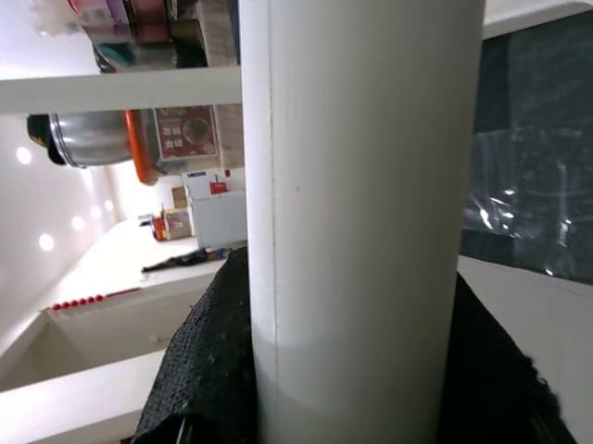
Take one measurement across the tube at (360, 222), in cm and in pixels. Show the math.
True size ≈ 3.3 cm
Endpoints: (247, 222), (460, 222)
Size in the image = 460 − 247 = 213 px
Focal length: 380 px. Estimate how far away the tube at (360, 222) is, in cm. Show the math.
Depth = focal length × true size / size in the image = 380 × 3.3 / 213 = 5.9 cm
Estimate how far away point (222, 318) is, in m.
0.064
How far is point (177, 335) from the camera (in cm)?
6.4
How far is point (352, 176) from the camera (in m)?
0.054
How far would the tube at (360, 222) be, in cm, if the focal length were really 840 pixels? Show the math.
Depth = focal length × true size / size in the image = 840 × 3.3 / 213 = 13.0 cm
